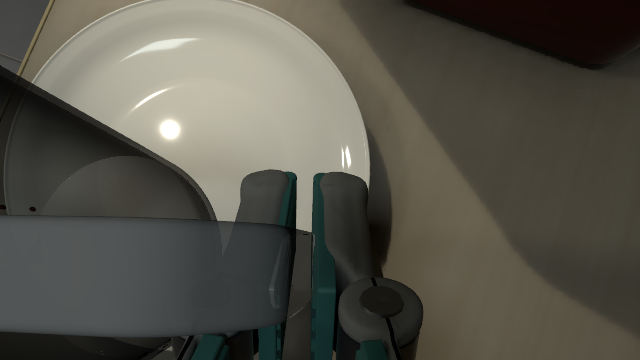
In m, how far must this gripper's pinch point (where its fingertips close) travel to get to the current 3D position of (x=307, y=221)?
0.188

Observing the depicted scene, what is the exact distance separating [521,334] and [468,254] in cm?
5.5

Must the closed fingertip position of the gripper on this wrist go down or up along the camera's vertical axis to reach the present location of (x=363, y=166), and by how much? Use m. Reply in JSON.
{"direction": "up", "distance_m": 0.023}

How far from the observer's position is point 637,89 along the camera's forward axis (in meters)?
0.353

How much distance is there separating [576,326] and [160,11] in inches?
11.90

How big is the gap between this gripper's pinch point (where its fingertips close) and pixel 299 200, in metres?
0.191

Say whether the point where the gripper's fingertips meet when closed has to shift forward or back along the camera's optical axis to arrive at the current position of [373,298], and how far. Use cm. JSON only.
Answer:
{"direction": "back", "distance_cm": 3.5}

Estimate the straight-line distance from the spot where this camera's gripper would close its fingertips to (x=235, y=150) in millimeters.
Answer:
202

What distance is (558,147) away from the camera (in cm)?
34.6

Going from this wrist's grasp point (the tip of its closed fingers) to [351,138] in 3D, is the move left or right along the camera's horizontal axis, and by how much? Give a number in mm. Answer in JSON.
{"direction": "right", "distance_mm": 22}

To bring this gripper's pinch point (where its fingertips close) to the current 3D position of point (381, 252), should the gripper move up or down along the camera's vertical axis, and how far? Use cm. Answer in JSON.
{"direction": "down", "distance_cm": 2.7}

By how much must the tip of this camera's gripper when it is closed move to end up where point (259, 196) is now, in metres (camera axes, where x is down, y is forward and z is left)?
(-0.012, -0.006, 0.010)

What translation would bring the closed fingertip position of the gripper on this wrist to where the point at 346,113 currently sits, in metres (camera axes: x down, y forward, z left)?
(-0.053, 0.189, -0.019)

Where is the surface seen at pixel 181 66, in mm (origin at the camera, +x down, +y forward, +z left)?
(-66, 334, 81)

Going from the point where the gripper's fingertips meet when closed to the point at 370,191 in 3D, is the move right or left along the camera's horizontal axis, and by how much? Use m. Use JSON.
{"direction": "right", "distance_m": 0.034}

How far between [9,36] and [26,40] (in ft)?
0.120

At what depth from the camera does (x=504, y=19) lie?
0.324m

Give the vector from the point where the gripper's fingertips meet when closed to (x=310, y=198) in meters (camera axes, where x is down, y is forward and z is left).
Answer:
(-0.005, 0.190, 0.001)

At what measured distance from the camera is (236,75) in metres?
0.335

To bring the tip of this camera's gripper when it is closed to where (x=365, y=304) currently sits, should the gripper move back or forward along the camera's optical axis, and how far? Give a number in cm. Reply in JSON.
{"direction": "back", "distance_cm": 3.7}
